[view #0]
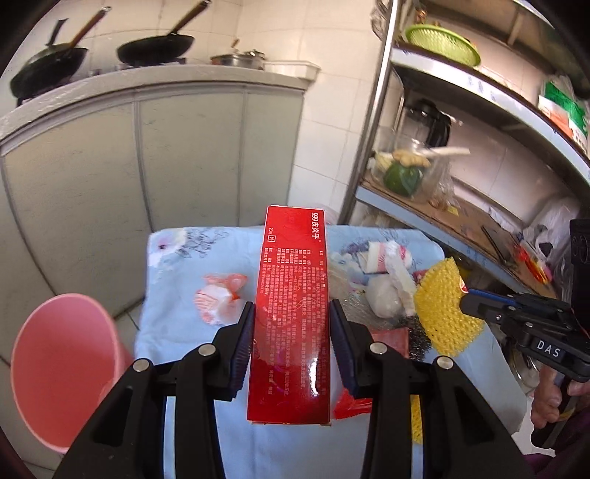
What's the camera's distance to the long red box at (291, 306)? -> roughly 0.116 metres
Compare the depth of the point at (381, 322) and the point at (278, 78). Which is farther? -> the point at (278, 78)
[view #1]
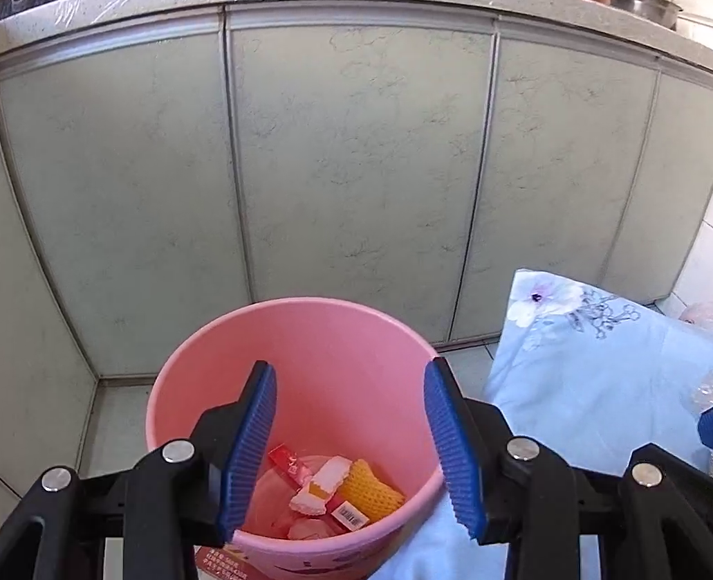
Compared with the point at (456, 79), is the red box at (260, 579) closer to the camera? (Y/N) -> Y
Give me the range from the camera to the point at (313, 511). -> roughly 0.381 metres
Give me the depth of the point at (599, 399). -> roughly 0.300 metres
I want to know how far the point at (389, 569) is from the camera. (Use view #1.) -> roughly 0.220 metres
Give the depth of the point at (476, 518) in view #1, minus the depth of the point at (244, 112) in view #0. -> -0.624 metres
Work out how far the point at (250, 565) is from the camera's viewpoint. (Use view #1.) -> roughly 0.382 metres
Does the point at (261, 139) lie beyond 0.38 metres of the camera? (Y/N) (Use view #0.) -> Y
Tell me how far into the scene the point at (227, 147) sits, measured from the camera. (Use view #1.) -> roughly 0.573 metres
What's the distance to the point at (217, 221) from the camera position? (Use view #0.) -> roughly 0.881 metres
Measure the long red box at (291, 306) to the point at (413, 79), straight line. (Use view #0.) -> roughly 0.811 metres
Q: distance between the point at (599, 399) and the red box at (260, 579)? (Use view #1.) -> roughly 0.377 metres
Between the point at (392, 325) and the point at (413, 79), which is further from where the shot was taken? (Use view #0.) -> the point at (413, 79)
